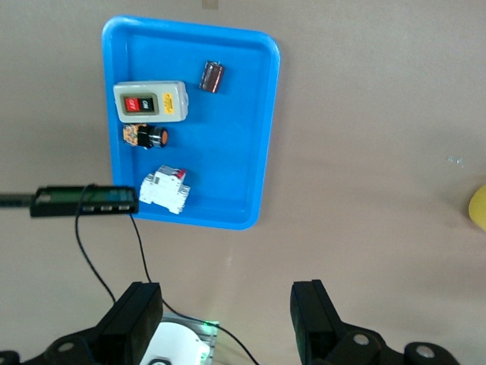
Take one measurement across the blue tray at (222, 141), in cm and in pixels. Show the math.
True span ≈ 26.1 cm
Opposite edges: (108, 114), (270, 133)
Span in the image = √((270 − 108)² + (133 − 114)²) = 163 px
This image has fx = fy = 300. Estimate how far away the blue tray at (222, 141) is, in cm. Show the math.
Depth = focal length × true span ÷ span in the image = 300 × 26.1 ÷ 163 = 48.0 cm
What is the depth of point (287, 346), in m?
0.714
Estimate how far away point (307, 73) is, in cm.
45.8
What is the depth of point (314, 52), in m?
0.444
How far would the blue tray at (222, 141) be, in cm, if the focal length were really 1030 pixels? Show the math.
Depth = focal length × true span ÷ span in the image = 1030 × 26.1 ÷ 163 = 164.9 cm
